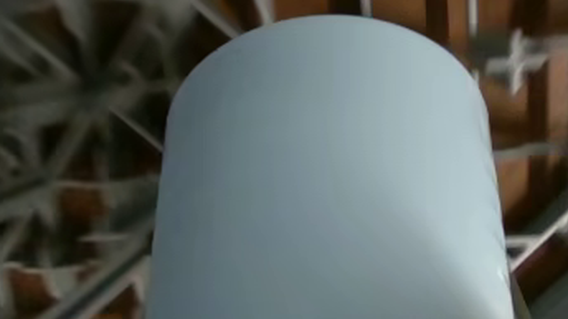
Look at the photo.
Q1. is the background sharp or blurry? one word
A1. Blurry

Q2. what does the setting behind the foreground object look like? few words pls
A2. Grey metal-looking bars against brown panels

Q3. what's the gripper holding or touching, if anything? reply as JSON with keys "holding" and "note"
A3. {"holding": "unclear", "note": "a smooth pale-blue object with a rounded top is right in front of the camera, but no grip or contact can be made out"}

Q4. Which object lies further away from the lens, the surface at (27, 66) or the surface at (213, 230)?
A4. Looks like the surface at (27, 66).

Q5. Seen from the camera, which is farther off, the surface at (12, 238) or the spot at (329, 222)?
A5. The surface at (12, 238) is farther.

